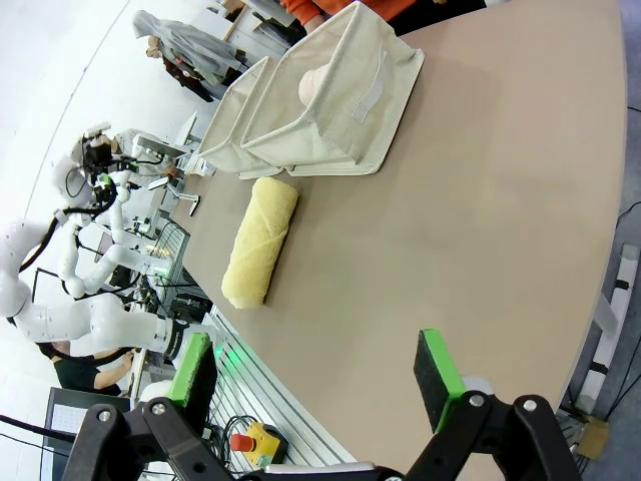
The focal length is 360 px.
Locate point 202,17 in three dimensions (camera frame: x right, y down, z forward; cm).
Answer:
(-135.4, -261.8, 341.4)

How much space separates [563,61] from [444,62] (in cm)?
18.6

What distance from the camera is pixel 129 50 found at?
3.472m

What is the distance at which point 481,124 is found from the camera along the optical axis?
36.1 cm

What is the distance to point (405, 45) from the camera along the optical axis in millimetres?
468

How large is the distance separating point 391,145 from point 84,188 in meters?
0.863

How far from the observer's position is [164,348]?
3.254 ft

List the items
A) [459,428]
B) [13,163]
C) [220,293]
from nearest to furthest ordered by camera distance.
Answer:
[459,428]
[220,293]
[13,163]

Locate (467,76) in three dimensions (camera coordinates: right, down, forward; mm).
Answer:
(182, -214, 396)

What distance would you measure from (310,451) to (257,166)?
1.896 ft

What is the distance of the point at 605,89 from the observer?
9.50 inches

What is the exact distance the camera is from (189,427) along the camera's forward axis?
8.7cm

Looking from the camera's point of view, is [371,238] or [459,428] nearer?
[459,428]

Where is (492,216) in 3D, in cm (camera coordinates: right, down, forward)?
(16.1, -2.9, 31.8)

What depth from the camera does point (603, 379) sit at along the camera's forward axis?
28.73 inches

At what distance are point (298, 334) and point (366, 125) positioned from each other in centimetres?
29.6

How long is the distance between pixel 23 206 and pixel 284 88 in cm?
421.8

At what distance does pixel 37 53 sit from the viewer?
2.896 meters

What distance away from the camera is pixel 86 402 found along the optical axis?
1.103 m

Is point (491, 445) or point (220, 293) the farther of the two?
point (220, 293)

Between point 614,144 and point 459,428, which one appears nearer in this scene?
point 459,428

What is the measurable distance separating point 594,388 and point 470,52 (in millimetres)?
907

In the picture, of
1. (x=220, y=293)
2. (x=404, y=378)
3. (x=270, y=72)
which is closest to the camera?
(x=404, y=378)
